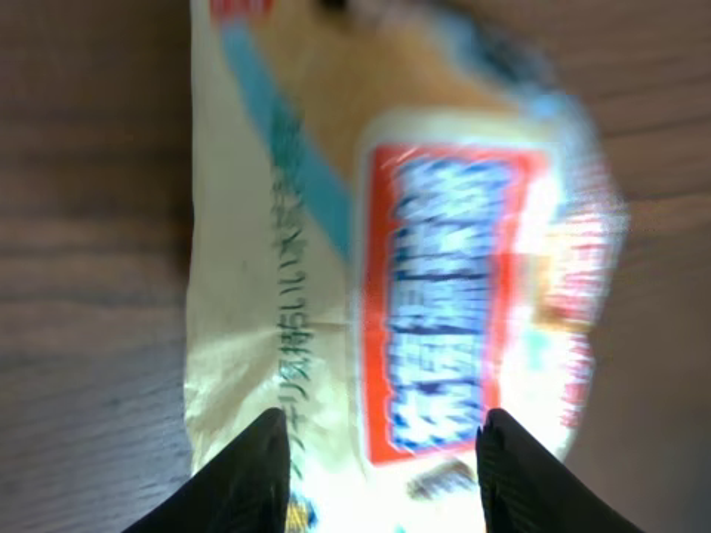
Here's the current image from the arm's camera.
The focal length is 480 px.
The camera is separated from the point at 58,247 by 149mm.
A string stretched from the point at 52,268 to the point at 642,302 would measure 223mm.
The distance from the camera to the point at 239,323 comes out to 123mm.
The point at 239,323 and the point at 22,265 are 75mm apart.
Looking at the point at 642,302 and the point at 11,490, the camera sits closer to the point at 11,490.
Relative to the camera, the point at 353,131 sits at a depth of 118mm.
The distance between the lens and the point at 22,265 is 147mm.
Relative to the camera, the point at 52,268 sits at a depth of 149mm.
